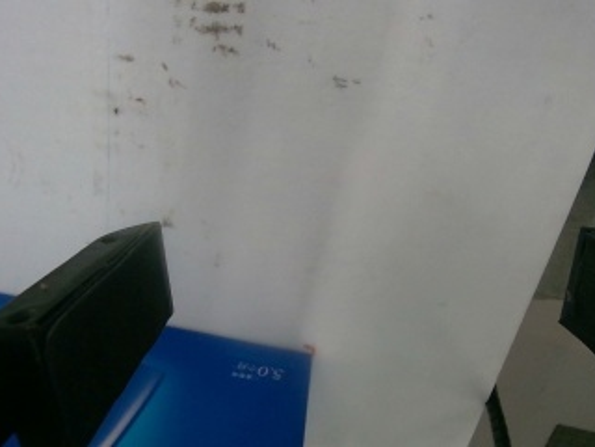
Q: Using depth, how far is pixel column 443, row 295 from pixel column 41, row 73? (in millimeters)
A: 292 mm
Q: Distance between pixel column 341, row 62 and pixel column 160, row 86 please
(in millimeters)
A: 108 mm
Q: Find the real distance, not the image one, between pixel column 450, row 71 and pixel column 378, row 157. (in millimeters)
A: 64 mm
